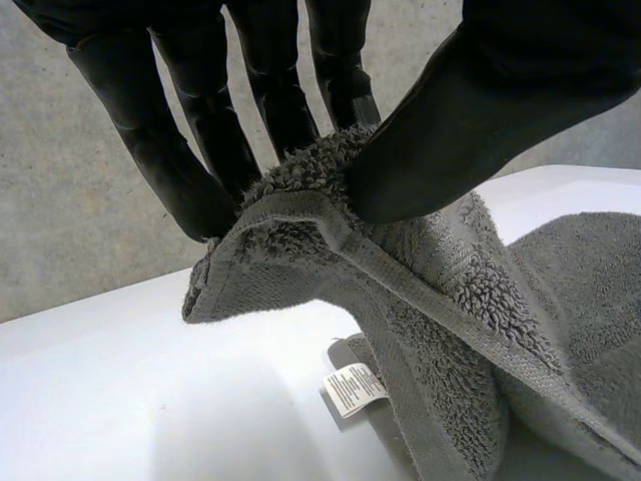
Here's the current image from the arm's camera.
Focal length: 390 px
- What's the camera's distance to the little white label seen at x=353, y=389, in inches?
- It's about 11.8 inches away.
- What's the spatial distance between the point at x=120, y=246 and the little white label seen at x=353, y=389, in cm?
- They're about 50.7 centimeters apart.
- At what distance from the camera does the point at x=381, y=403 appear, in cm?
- Around 29.3 centimeters.
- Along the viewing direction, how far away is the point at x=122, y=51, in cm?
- Roughly 10.3 centimeters from the viewpoint.
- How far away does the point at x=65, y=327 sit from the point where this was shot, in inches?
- Around 21.5 inches.
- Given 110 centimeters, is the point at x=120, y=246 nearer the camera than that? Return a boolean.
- True
